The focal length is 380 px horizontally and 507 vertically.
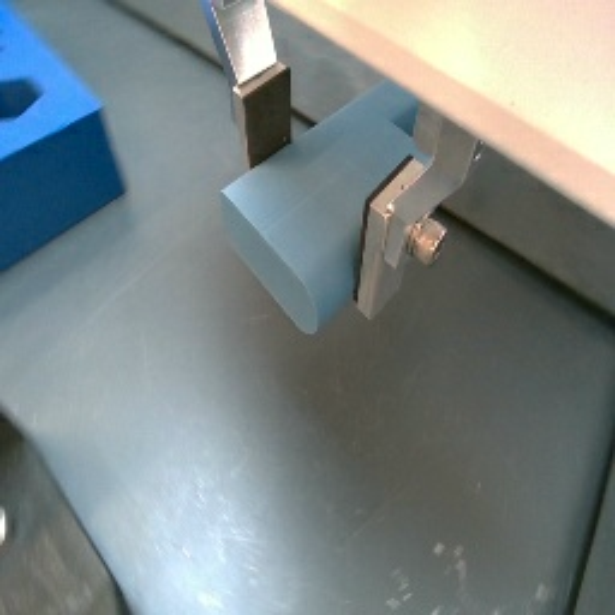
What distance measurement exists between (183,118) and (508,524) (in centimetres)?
31.2

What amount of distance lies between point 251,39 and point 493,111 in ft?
0.305

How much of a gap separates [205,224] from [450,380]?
17.3 cm

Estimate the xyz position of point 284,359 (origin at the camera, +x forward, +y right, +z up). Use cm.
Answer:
(20.8, -0.9, -2.2)

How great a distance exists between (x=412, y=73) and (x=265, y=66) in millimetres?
77

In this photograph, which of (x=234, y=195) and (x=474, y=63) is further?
(x=234, y=195)

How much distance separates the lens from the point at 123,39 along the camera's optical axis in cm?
38.1

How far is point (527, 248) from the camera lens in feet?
0.783

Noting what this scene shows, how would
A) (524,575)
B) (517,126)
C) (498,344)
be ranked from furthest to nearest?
1. (498,344)
2. (524,575)
3. (517,126)

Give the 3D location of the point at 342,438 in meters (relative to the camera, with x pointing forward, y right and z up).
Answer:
(0.188, 0.021, -0.049)

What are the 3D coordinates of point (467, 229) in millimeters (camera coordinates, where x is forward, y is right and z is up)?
(262, 117, 41)

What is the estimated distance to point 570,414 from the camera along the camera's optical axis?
0.648ft

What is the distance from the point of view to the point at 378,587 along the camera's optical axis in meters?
0.157

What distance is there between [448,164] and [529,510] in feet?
0.467

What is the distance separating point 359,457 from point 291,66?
24.8 centimetres

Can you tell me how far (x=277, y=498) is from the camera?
0.568 ft

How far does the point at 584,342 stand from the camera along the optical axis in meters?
0.220

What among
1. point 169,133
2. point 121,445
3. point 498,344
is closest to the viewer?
point 121,445

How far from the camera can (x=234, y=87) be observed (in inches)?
5.18

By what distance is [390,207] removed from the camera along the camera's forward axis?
0.348 feet

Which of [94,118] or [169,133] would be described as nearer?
[94,118]

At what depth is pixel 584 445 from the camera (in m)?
0.190

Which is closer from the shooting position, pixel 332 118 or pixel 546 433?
pixel 332 118
